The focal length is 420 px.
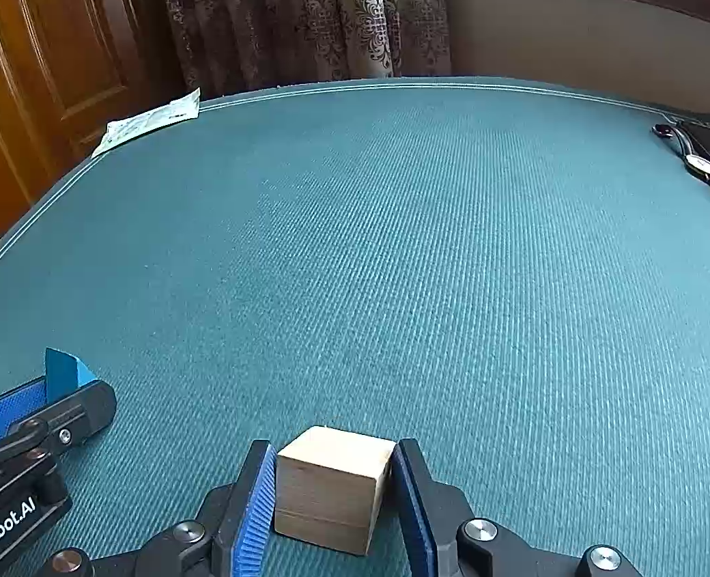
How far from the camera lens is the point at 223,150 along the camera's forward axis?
0.338 metres

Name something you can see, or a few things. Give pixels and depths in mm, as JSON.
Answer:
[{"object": "plain light wooden cube", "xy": [333, 487], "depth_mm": 101}, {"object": "blue block", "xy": [67, 369], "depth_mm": 140}]

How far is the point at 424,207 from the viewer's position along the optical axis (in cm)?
22.5

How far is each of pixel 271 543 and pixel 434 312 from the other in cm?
10.7

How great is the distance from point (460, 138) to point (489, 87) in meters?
0.146

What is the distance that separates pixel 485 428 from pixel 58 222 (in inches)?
15.01

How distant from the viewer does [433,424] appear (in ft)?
0.432

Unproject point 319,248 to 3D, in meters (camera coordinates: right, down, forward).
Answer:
(-0.018, -0.020, 0.211)

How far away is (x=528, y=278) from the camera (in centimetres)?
17.5

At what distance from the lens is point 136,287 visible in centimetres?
21.4

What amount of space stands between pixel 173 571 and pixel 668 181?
329 mm

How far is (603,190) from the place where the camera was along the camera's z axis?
0.222 m

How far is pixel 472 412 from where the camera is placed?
133 millimetres

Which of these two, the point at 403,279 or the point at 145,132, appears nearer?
the point at 403,279

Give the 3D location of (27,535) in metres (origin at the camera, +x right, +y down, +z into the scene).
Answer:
(-0.080, 0.057, 0.066)

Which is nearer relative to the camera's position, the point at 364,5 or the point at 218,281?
the point at 218,281

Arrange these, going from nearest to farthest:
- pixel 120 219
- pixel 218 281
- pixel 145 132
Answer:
pixel 218 281, pixel 120 219, pixel 145 132

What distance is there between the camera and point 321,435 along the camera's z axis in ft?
0.391
